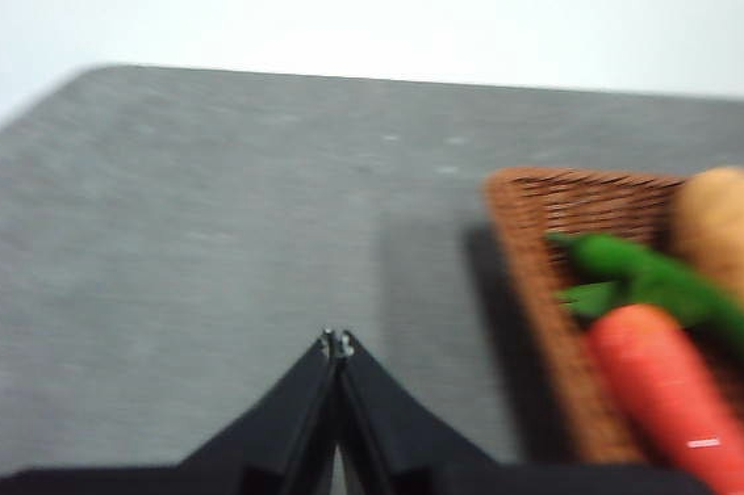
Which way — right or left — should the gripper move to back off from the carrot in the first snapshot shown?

Left.

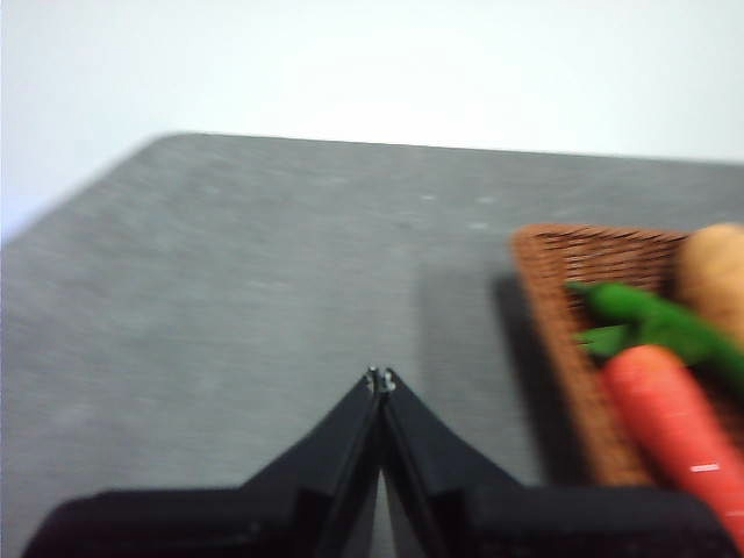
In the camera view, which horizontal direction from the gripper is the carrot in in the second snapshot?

Right.

